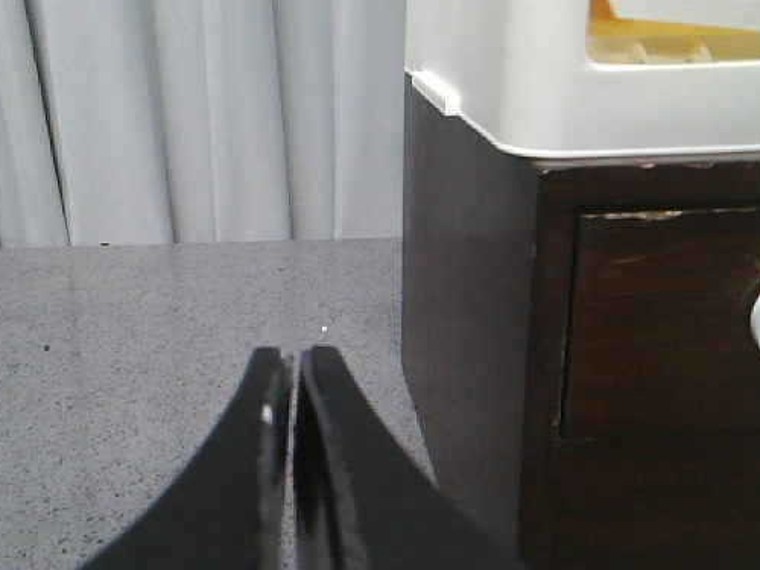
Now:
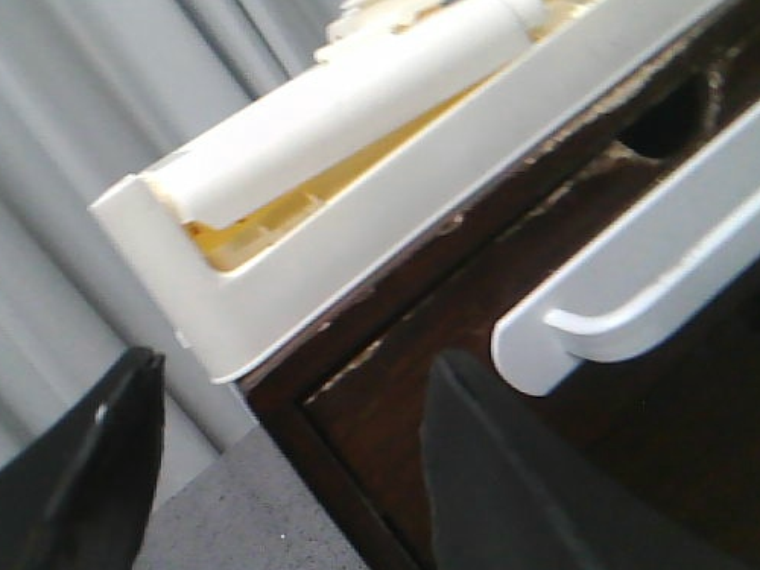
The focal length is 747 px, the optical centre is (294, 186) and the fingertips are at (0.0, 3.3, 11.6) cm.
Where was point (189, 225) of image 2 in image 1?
out of view
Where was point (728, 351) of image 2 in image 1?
out of view
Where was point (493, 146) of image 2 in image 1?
out of view
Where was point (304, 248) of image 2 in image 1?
[671, 88]
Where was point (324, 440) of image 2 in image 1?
[573, 255]
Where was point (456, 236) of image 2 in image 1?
out of view
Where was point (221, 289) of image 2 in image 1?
[580, 72]
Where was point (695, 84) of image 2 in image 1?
out of view
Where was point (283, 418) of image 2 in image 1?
[555, 214]
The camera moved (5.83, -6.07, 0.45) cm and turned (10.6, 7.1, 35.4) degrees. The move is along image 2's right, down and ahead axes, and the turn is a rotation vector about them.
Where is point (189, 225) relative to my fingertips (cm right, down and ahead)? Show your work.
Match in image 1: out of view, so can't triangulate
Estimated depth ≈ 24.1 cm
Right of the camera = (x - centre x) × depth / focal length = (189 - 294) × 24.1 / 747 = -3.4 cm
Down from the camera = (y - centre y) × depth / focal length = (225 - 186) × 24.1 / 747 = 1.3 cm
Offset = (right, down, depth) - fingertips = (-3.4, 1.3, 24.1) - (0.0, 3.3, 11.6) = (-3.4, -2.0, 12.5) cm
Is that point where the fingertips would close? no
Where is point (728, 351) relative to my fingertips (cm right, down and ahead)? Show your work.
Match in image 1: out of view, so can't triangulate
Estimated depth ≈ 26.7 cm
Right of the camera ≈ 15.3 cm
Down from the camera ≈ 5.8 cm
Offset = (right, down, depth) - fingertips = (15.3, 5.8, 26.7) - (0.0, 3.3, 11.6) = (15.3, 2.5, 15.1) cm
Is that point where the fingertips would close? no
